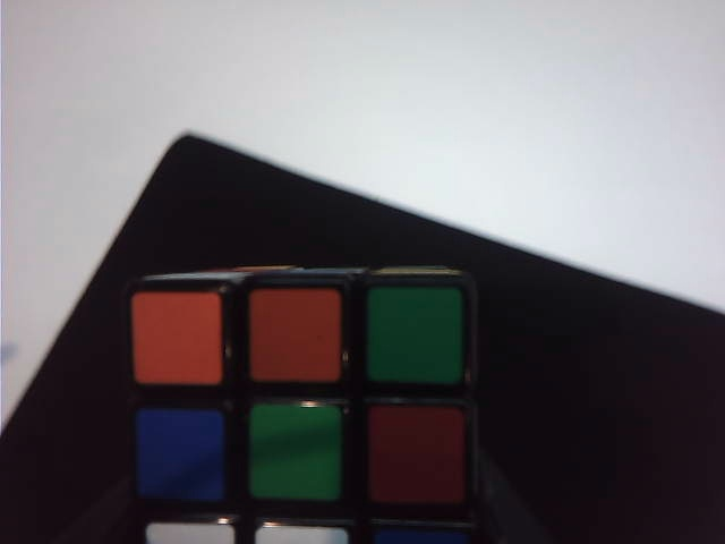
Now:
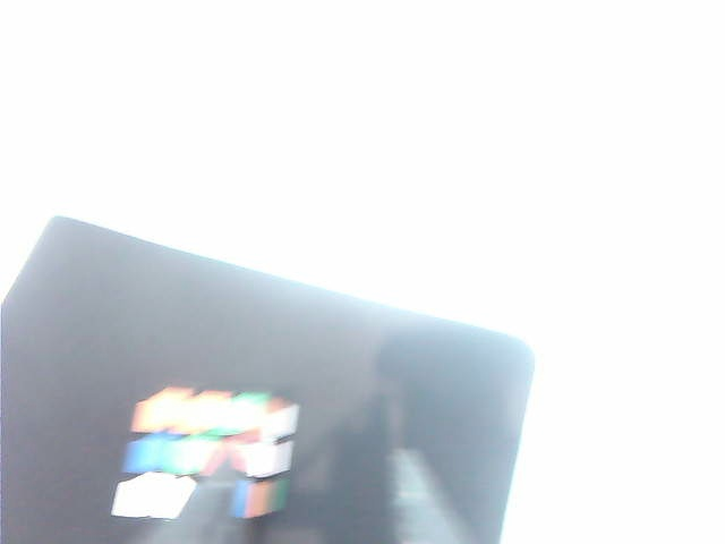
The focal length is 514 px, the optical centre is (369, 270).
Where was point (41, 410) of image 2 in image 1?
hidden
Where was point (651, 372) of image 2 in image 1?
out of view
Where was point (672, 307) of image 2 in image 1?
out of view
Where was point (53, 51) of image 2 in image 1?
out of view
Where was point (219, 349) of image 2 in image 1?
hidden
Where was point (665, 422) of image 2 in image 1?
out of view
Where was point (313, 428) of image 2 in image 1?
hidden
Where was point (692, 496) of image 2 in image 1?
out of view
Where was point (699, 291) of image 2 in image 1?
out of view
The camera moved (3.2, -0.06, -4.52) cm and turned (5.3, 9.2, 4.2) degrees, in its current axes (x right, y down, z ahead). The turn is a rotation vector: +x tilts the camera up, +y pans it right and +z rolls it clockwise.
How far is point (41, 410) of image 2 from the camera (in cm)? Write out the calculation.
Match in image 1: hidden, so can't triangulate
Estimated depth ≈ 32.0 cm
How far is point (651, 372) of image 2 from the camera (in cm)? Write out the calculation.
Match in image 1: out of view, so can't triangulate
Estimated depth ≈ 30.3 cm
